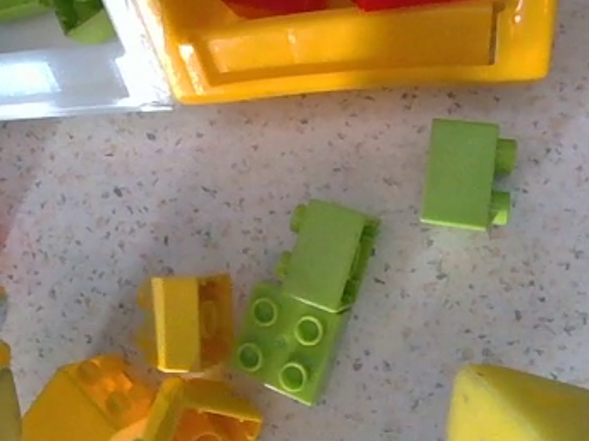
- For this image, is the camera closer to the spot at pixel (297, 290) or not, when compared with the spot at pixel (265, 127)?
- Yes.
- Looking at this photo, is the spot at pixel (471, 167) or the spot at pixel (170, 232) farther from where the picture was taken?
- The spot at pixel (170, 232) lies farther out.
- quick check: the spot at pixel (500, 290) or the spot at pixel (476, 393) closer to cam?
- The nearer one is the spot at pixel (476, 393).
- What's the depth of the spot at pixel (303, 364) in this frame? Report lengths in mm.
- About 226 millimetres.
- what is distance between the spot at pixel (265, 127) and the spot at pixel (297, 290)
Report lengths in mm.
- It's about 69 millimetres.
